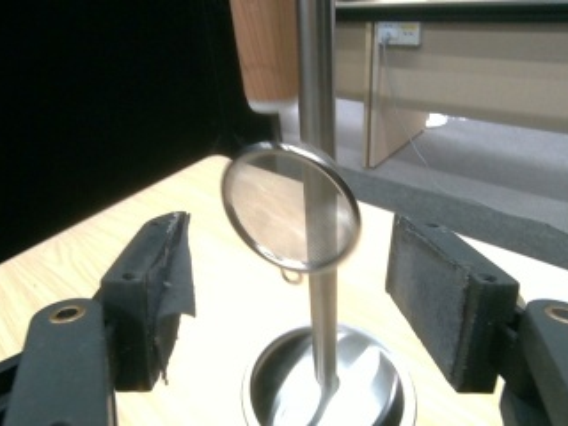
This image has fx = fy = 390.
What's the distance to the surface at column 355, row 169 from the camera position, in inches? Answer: 86.1 inches
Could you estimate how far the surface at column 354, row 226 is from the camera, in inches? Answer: 6.5 inches
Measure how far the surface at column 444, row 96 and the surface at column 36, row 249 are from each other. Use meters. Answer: 1.685 meters
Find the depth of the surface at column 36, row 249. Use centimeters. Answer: 53.3 centimeters
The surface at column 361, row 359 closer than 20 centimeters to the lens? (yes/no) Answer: no
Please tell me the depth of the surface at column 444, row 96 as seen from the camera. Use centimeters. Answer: 172.5 centimeters
